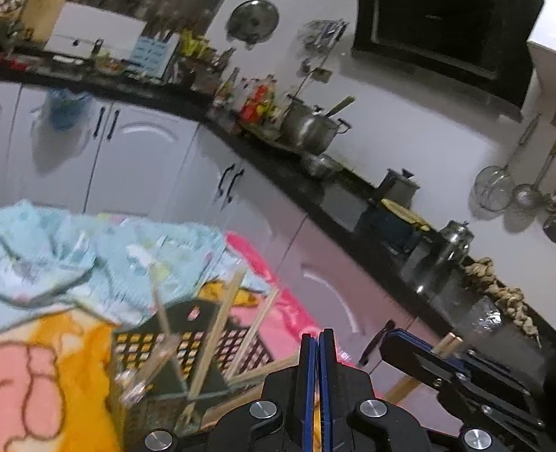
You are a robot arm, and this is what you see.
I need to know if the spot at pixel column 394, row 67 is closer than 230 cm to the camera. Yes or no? Yes.
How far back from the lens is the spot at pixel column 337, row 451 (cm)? Around 6.2 cm.
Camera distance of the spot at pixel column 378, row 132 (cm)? Around 140.0 cm.
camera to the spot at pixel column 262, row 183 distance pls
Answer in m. Around 1.038 m.
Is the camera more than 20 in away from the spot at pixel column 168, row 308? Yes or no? No.
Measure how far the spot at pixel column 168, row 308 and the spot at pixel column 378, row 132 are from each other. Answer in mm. Around 1323 mm.
